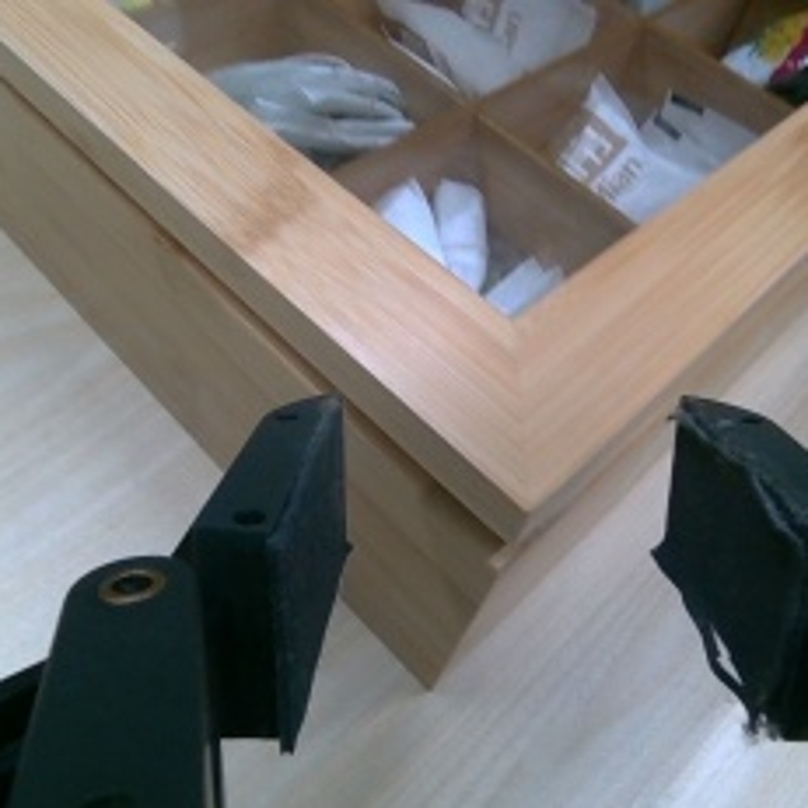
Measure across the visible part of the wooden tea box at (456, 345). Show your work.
Physical span: about 12.6 cm
Edges: (456, 92), (456, 652)
Span in the image = 652 - 92 = 560 px
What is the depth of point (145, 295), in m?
0.166
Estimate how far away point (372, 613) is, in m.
0.173
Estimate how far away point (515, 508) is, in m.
0.103
